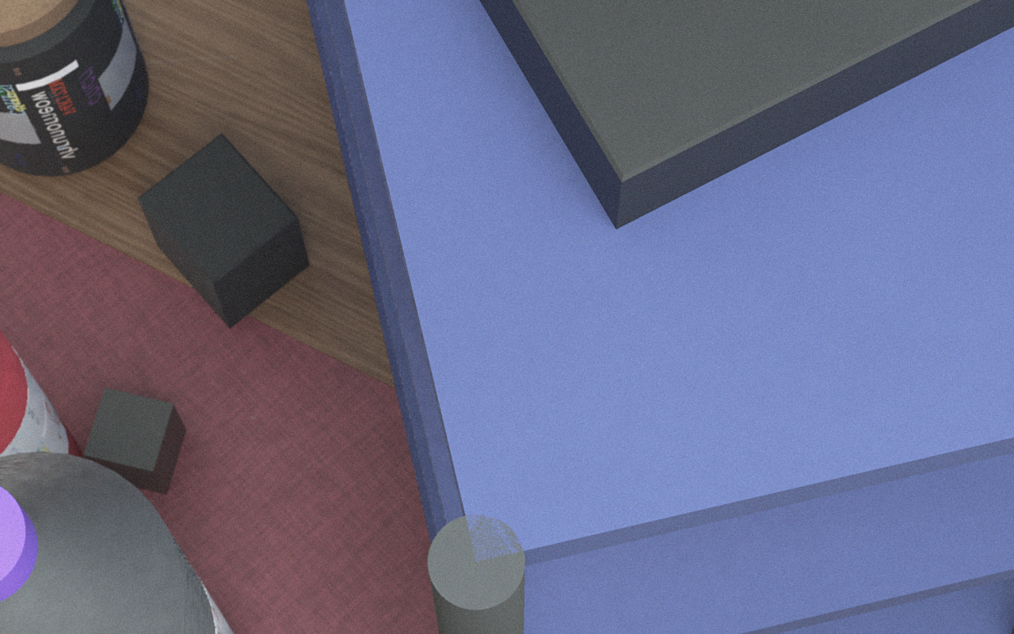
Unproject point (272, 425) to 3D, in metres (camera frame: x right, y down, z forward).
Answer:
(-0.095, 0.044, 0.906)

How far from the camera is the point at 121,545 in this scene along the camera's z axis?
2.062 feet

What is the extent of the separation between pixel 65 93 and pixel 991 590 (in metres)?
0.40

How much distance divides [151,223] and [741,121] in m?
0.51

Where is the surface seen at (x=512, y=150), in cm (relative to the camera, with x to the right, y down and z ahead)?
(0.1, -3.3, 44.6)

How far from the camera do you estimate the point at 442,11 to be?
45.6 centimetres

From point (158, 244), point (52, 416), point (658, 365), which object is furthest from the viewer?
point (158, 244)

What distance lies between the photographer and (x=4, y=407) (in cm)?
76.4

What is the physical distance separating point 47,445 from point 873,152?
457mm

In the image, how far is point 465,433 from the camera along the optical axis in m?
0.43

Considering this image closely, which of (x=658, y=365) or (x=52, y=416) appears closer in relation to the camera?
(x=658, y=365)

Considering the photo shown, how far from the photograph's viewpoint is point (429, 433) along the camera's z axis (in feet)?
1.91

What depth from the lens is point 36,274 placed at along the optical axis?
927 mm

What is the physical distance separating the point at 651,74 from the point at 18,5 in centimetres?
44.9

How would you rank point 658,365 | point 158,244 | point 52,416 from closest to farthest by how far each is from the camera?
1. point 658,365
2. point 52,416
3. point 158,244

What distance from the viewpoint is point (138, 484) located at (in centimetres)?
89.1

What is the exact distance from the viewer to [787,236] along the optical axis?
44.0 centimetres

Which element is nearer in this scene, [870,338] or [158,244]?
[870,338]

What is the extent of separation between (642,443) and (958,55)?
0.10 m

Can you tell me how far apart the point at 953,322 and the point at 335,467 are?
495mm

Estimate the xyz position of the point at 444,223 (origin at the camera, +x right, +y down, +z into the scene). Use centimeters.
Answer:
(-1.2, -1.8, 44.1)

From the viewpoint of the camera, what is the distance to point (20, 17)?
81.5 cm

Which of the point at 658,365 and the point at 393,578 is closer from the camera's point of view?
the point at 658,365
